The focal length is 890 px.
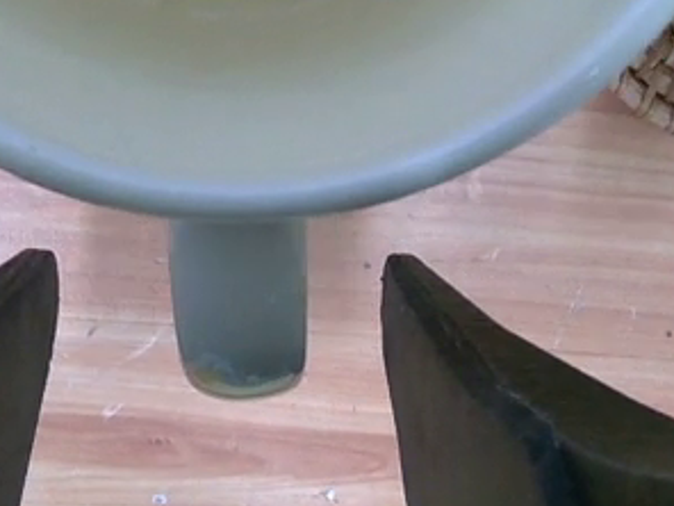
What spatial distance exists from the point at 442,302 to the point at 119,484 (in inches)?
4.53

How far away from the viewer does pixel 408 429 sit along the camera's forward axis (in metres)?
0.131

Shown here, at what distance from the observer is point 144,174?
69 mm

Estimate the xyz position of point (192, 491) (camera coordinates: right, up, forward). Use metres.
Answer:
(-0.034, -0.055, 0.208)

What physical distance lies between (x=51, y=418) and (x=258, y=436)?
46mm

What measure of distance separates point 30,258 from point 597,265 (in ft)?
0.390

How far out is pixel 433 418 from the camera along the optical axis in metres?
0.112

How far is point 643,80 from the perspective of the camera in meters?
0.175

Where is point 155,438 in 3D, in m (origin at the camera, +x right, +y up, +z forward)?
(-0.041, -0.041, 0.201)

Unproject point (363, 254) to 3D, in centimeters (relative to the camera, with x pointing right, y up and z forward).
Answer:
(0.5, 0.0, 18.8)

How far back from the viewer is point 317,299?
191 millimetres

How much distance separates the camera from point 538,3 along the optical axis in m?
0.080

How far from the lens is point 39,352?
0.135 m

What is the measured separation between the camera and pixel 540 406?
0.286ft

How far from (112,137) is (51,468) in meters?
0.149

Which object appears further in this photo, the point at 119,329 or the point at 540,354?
the point at 119,329

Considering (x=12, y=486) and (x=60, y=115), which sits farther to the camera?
(x=12, y=486)

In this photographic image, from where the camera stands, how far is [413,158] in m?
0.071

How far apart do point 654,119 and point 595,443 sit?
0.118 m

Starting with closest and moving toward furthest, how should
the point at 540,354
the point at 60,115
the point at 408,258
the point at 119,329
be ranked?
the point at 60,115, the point at 540,354, the point at 408,258, the point at 119,329

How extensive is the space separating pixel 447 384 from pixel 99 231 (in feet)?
0.320

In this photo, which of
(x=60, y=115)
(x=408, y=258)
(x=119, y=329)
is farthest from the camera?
(x=119, y=329)
